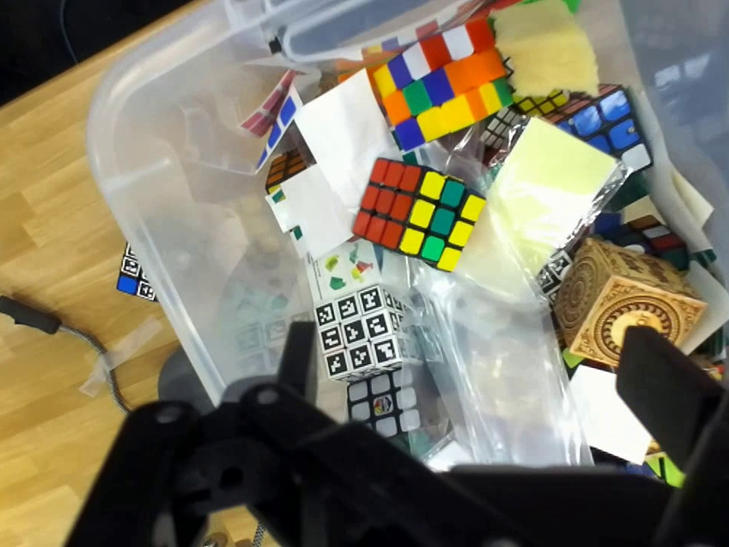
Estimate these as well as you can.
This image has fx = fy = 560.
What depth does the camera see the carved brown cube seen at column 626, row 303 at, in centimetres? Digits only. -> 31.9
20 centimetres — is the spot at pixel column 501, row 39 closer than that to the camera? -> no
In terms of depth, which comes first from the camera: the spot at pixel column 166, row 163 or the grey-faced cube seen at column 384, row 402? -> spot at pixel column 166, row 163
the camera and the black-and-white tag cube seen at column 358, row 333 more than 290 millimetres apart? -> yes
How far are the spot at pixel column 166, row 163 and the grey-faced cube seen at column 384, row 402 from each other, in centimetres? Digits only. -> 22.0
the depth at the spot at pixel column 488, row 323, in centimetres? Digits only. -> 38.0
